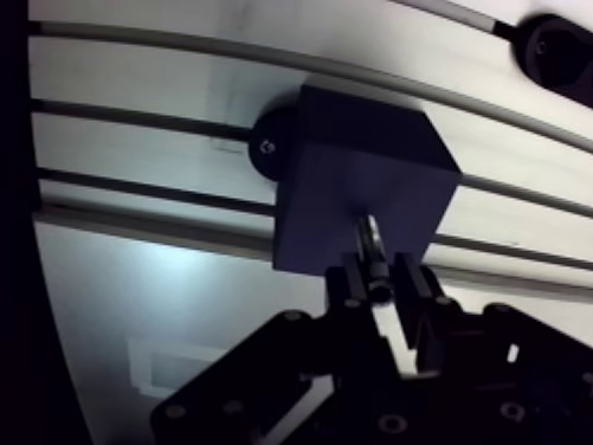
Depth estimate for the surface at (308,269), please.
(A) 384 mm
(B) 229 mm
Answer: (B)
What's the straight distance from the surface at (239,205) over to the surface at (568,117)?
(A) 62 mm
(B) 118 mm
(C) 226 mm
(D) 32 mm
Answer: (C)
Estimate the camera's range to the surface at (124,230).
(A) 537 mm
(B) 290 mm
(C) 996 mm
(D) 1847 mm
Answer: (B)
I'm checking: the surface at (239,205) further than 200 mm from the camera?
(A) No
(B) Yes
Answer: (B)
